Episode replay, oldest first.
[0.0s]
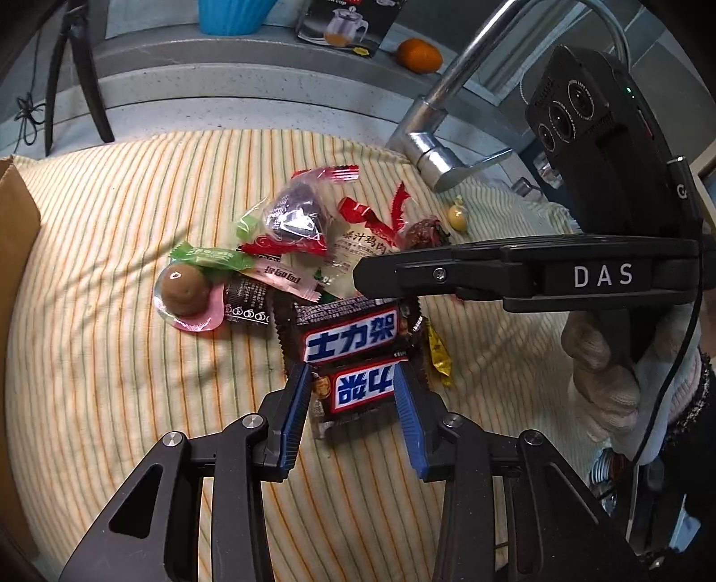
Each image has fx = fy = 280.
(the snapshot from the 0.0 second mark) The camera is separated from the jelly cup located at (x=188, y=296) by 11.9 cm.
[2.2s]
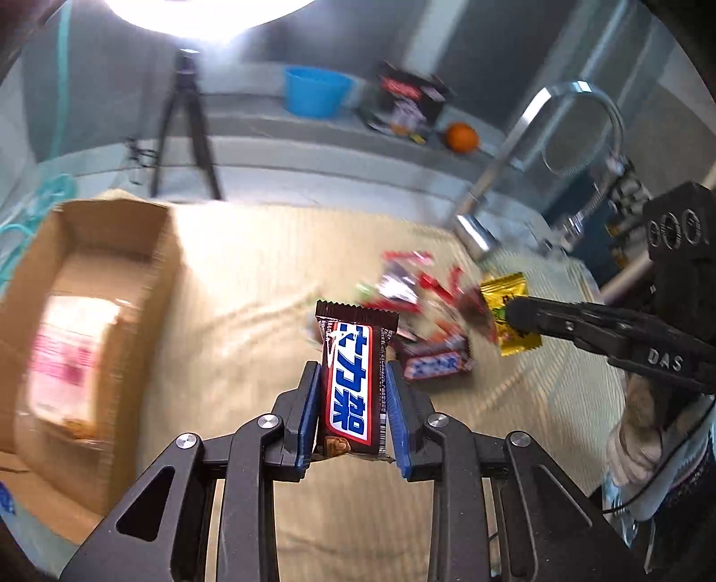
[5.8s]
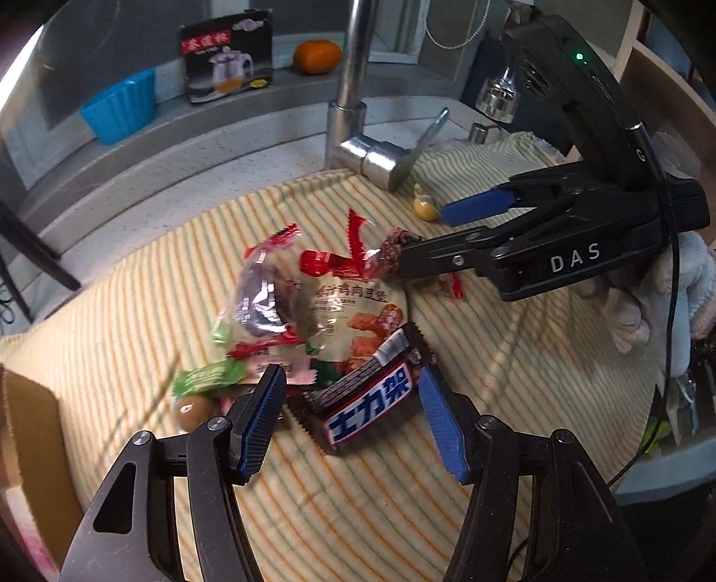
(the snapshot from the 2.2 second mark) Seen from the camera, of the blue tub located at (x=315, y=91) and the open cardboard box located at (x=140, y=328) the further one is the blue tub.
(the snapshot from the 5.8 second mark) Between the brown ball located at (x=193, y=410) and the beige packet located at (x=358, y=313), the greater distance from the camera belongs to the beige packet.
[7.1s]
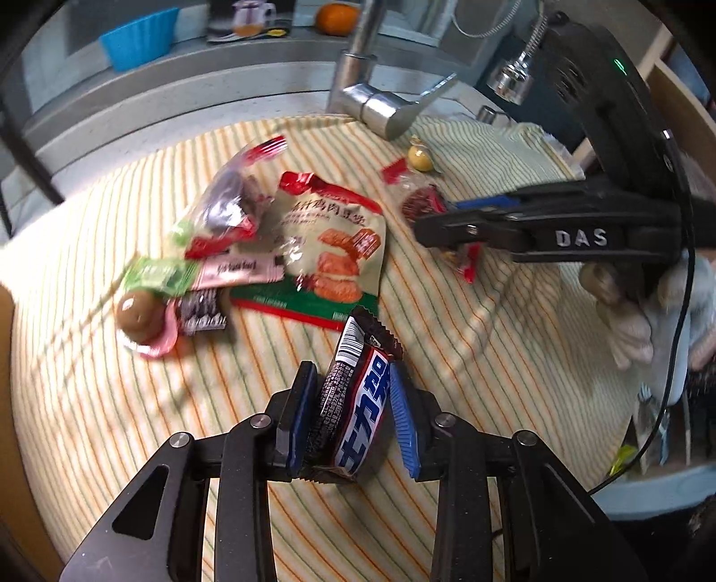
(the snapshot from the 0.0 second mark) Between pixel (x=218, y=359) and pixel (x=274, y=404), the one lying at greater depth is pixel (x=218, y=359).
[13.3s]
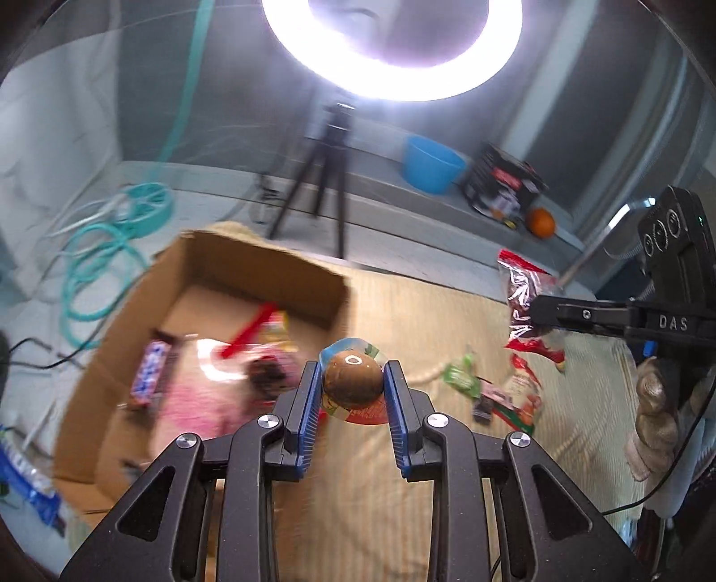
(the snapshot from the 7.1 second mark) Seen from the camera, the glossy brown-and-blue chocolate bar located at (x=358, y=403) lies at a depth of 10.5 cm.
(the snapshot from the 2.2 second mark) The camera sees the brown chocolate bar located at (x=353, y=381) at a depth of 10.8 cm.
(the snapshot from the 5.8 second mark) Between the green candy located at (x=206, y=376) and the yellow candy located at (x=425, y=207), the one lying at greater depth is the yellow candy.
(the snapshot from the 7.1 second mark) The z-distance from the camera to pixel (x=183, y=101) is 22.7 cm.
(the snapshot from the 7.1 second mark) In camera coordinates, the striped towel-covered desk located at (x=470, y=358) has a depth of 14.9 cm.
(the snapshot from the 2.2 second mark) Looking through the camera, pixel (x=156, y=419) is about 15.1 cm away.
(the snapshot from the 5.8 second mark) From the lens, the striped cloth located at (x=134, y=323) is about 15.4 cm away.
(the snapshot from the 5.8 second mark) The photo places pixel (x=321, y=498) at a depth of 12.1 cm.
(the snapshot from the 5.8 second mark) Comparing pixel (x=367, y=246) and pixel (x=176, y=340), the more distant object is pixel (x=367, y=246).
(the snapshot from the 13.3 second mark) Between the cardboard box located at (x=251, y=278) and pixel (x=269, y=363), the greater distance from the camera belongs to the cardboard box located at (x=251, y=278).
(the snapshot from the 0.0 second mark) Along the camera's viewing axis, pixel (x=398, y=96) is 32.6 cm out.
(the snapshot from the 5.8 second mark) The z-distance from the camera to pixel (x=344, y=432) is 12.5 cm.
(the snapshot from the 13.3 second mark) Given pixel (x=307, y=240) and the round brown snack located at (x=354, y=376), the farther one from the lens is pixel (x=307, y=240).
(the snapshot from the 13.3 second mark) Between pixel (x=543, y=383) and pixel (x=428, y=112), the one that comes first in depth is pixel (x=543, y=383).
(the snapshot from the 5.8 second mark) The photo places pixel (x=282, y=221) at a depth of 21.4 cm.
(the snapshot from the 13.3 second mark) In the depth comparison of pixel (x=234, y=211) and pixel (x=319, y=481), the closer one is pixel (x=319, y=481).
